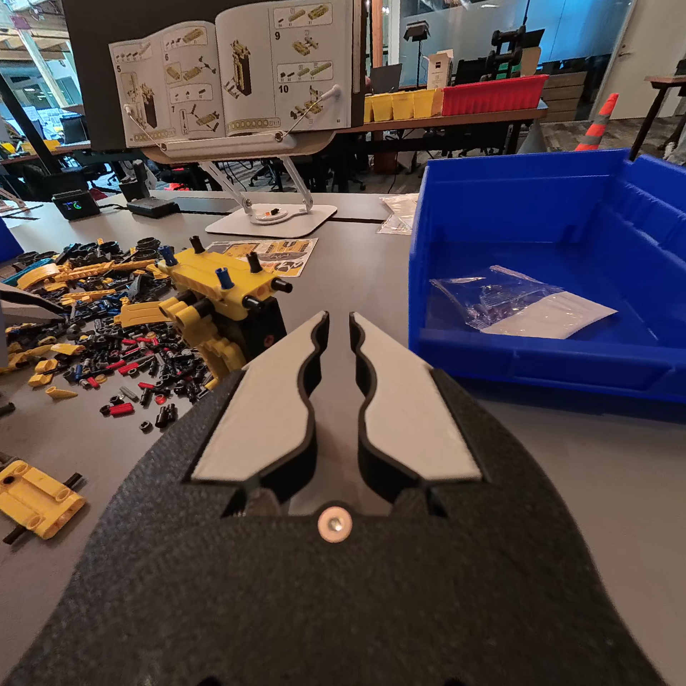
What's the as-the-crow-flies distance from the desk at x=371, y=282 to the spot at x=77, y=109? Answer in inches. 159.0 inches
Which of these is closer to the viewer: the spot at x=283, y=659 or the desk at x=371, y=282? the spot at x=283, y=659
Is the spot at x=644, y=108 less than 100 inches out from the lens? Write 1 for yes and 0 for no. 0
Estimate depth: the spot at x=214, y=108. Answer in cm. 39.8 centimetres
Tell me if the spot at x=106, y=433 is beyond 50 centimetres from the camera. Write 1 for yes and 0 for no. 0
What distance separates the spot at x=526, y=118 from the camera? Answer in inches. 48.2 inches
